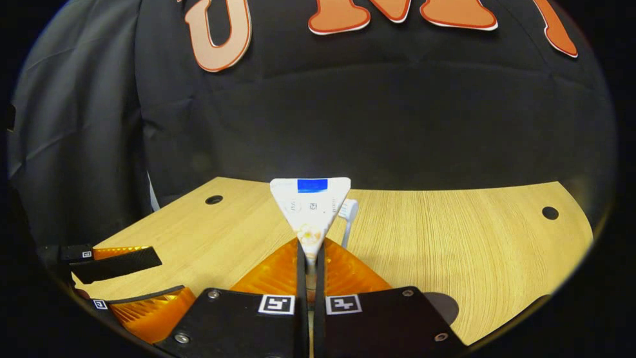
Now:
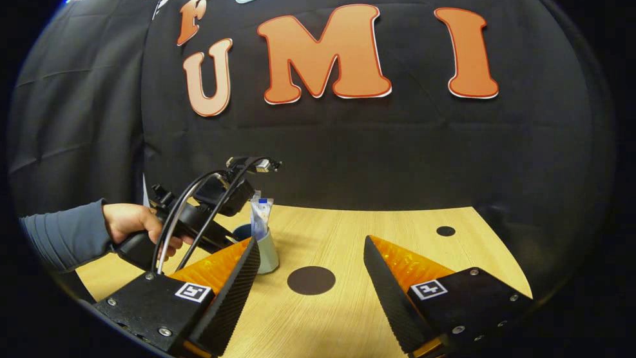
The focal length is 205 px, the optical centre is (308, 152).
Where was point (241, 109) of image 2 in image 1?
[270, 51]
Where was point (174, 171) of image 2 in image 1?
[182, 150]
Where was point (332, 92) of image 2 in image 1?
[420, 16]
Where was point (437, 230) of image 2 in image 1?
[543, 212]
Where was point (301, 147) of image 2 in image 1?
[375, 99]
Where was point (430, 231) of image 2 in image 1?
[537, 214]
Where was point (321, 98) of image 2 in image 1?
[403, 23]
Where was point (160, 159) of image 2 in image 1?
[163, 138]
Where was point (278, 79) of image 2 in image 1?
[329, 0]
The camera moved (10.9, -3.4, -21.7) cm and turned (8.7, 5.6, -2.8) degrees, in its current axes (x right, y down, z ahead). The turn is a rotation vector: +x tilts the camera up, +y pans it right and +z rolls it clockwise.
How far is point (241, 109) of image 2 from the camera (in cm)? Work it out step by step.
In image 1: (270, 51)
Lens distortion: too large to triangulate
Depth by eye ≈ 62.2 cm
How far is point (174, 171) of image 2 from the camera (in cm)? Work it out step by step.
In image 1: (182, 150)
Lens distortion: too large to triangulate
Depth by eye ≈ 75.1 cm
